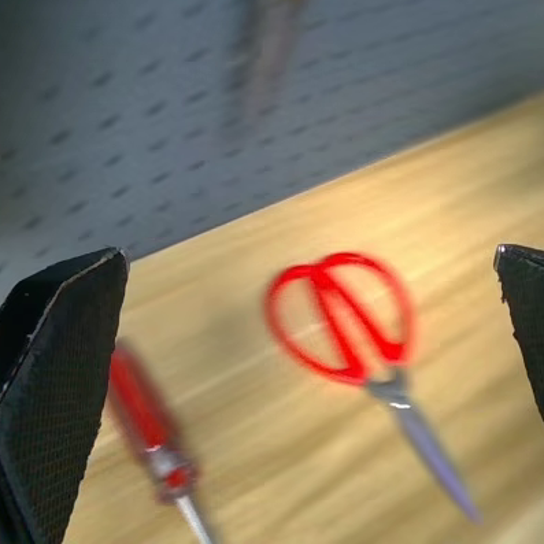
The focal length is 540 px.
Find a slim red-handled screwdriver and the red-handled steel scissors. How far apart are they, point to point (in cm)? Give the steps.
Slim red-handled screwdriver: pixel (147, 424), depth ≈ 26.2 cm
Red-handled steel scissors: pixel (326, 287), depth ≈ 33.7 cm
Gap in the image plane ≈ 11.2 cm
Depth gap = 33.7 - 26.2 = 7.5 cm
Distance = √(gap in the image plane² + depth gap²) = √(11.2² + 7.5²) = 13.5 cm
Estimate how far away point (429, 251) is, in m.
0.363
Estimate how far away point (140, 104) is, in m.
0.269
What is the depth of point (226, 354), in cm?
30.2
